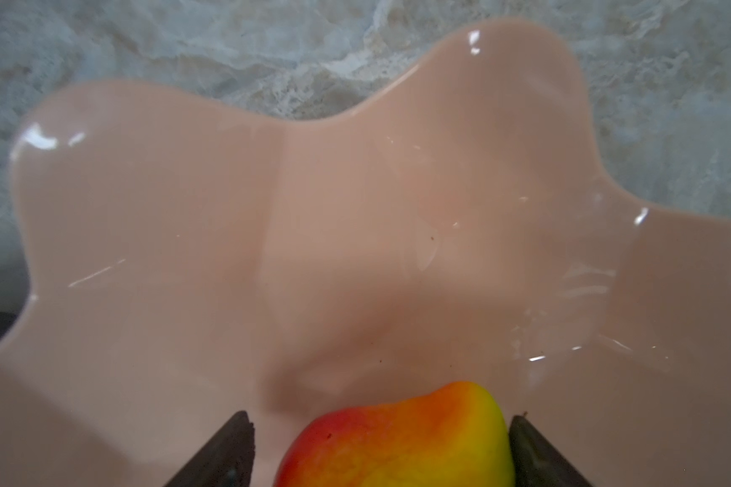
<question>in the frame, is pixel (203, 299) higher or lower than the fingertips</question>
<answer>higher</answer>
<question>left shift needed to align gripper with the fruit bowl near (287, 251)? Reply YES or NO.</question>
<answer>YES</answer>
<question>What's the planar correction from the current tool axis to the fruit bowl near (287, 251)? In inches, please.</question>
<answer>left by 1.5 in and up by 1.7 in</answer>
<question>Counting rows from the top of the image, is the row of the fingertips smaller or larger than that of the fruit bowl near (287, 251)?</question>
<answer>larger</answer>
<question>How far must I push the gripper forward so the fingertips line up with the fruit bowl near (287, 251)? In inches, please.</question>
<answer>1.4 in</answer>
